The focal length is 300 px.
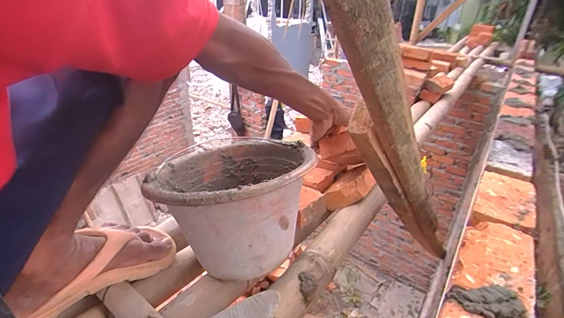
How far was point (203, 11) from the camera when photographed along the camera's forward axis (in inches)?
13.22

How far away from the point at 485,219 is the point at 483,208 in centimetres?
2.1

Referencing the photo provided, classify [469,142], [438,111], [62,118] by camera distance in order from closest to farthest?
[62,118] < [438,111] < [469,142]

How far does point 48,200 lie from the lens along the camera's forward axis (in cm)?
32.9

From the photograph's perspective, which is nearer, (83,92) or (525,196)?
(83,92)

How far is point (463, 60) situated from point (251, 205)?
2201 millimetres

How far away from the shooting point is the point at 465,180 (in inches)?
80.41

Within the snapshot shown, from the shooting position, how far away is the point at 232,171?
577 millimetres

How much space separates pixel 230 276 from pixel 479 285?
0.32m

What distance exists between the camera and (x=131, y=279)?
0.44 metres

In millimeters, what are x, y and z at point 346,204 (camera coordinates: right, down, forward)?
(135, 94, 635)

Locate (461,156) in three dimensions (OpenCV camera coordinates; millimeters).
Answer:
(1218, -17, 2053)

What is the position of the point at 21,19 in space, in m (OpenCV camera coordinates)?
(-0.157, -0.084, 0.182)

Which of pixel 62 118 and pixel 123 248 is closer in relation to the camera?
pixel 62 118

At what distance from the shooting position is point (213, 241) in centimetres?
41.2

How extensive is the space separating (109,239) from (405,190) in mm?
483

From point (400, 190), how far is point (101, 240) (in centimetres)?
47.7

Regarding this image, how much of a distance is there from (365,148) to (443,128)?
6.555ft

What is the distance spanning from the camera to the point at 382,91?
12.33 inches

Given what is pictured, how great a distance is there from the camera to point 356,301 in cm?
261.0

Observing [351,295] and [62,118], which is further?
[351,295]

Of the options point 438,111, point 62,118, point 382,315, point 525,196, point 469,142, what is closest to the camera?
point 62,118

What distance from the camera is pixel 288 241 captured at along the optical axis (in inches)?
18.20
